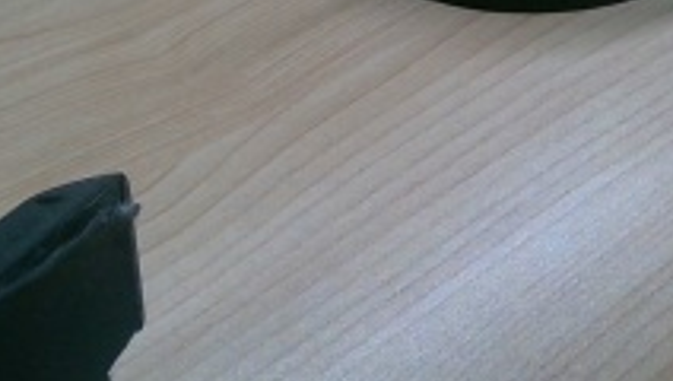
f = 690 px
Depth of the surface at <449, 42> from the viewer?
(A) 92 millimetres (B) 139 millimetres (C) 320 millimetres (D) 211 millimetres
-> D
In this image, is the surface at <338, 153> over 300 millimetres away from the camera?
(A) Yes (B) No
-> B
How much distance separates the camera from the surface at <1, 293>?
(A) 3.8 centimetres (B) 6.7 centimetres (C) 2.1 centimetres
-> B
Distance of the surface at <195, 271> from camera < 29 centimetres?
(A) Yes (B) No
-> A
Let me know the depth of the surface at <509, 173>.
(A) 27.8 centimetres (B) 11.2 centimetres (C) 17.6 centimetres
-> C
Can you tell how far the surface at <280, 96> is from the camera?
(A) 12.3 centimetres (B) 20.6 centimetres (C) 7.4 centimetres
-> B
